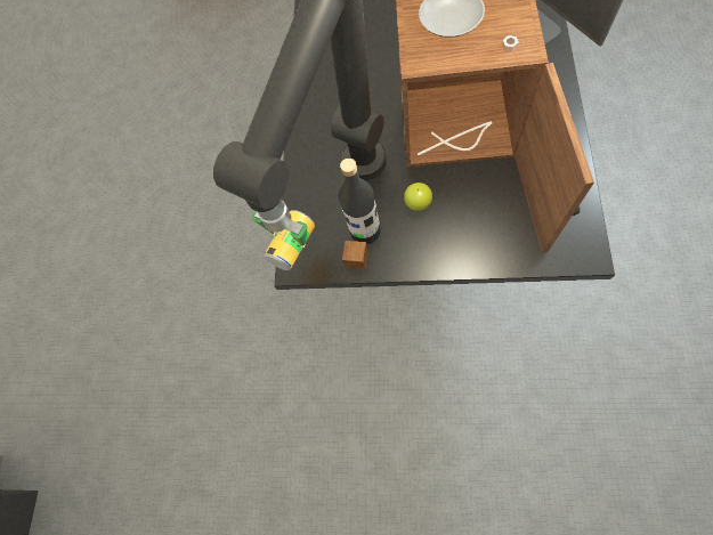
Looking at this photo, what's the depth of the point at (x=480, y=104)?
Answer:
125 cm.
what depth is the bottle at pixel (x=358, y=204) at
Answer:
98 cm.
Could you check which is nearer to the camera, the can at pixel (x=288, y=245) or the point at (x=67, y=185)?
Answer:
The can at pixel (x=288, y=245).
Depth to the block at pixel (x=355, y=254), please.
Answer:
110 cm.
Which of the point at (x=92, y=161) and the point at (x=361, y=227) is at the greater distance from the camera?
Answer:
The point at (x=92, y=161).
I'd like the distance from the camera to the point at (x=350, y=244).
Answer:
112 cm.
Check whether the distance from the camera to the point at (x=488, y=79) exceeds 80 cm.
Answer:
Yes.
